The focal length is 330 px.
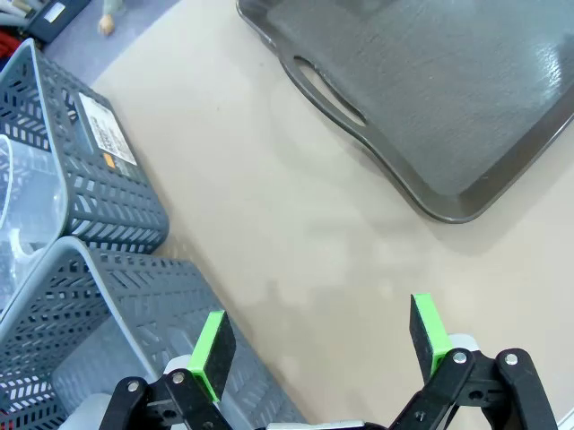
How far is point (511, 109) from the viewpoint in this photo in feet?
0.71

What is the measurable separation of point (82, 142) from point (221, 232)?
5.29 inches

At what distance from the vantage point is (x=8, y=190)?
184 mm

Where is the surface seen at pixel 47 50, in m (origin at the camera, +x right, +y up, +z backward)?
(-1.884, 1.319, -1.768)

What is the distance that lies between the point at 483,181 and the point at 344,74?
0.463 ft

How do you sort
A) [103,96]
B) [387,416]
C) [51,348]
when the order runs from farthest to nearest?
[103,96], [51,348], [387,416]

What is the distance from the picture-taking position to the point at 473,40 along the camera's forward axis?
0.23 meters

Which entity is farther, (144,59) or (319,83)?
(144,59)

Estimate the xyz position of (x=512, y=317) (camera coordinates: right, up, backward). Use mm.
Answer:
(176, -77, -207)

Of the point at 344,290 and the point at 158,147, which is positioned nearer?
the point at 344,290

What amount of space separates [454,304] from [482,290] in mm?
26

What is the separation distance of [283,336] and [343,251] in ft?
0.27

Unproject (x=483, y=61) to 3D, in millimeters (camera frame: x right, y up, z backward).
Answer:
(169, 138, -224)

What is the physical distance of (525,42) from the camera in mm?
214

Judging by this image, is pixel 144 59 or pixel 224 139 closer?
pixel 224 139

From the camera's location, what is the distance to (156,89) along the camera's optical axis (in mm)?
301

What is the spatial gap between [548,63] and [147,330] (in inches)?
14.90

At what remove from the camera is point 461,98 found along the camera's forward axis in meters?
0.23

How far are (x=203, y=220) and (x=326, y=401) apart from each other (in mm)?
184

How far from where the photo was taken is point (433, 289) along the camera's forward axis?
0.23 metres

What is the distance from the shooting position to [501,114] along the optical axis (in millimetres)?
218

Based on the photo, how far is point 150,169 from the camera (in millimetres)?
291

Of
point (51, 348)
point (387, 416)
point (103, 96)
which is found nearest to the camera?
point (387, 416)
